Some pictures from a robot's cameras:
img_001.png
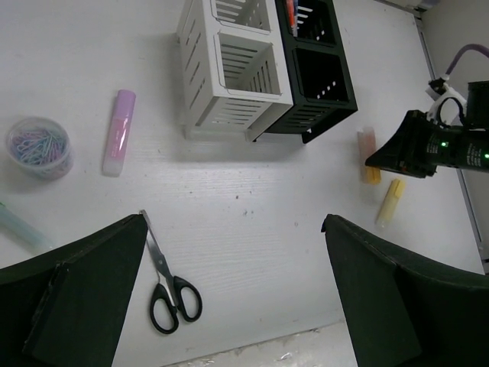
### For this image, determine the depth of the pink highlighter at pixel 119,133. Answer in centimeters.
39.4 cm

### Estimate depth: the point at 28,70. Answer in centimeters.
37.9 cm

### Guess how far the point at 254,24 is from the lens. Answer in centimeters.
42.3 cm

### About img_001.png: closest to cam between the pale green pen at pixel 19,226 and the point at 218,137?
The pale green pen at pixel 19,226

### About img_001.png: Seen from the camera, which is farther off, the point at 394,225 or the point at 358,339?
The point at 394,225

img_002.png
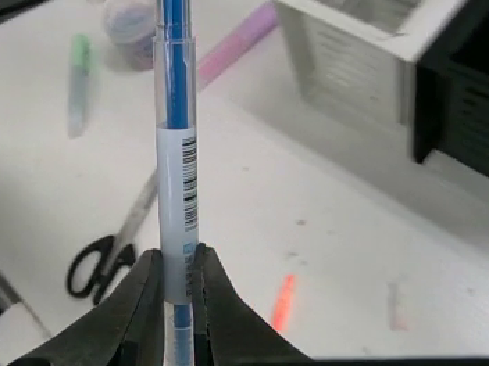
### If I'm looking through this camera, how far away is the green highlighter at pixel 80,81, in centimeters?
55.2 cm

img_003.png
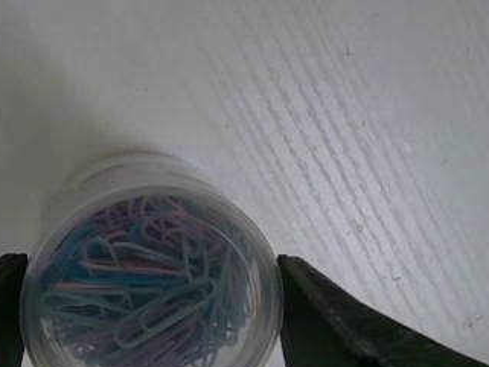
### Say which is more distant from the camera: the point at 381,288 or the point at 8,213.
The point at 381,288

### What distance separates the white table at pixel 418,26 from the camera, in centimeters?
18.8 cm

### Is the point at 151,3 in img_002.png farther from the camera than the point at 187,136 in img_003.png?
Yes

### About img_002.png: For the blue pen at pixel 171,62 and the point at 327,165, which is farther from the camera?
The point at 327,165

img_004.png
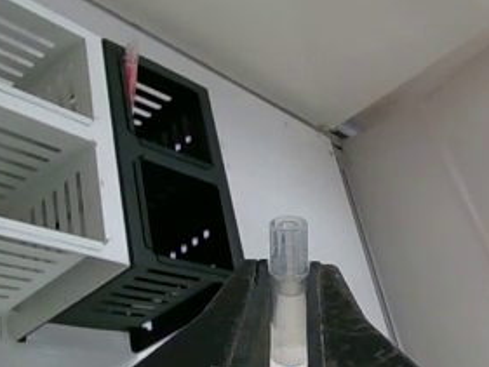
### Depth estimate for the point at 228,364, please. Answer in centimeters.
8.8 cm

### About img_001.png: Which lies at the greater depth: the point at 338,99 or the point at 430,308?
The point at 338,99

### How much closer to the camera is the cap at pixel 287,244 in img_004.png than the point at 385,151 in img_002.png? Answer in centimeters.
29.9 cm

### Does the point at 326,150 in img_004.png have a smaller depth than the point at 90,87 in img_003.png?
No

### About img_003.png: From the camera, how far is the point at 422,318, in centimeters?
20.6 cm

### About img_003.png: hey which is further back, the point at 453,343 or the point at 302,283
The point at 453,343

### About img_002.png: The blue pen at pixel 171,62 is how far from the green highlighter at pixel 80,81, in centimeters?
46.6 cm

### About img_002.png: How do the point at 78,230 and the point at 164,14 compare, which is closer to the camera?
The point at 164,14

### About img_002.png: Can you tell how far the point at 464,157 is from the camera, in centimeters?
40.7 cm

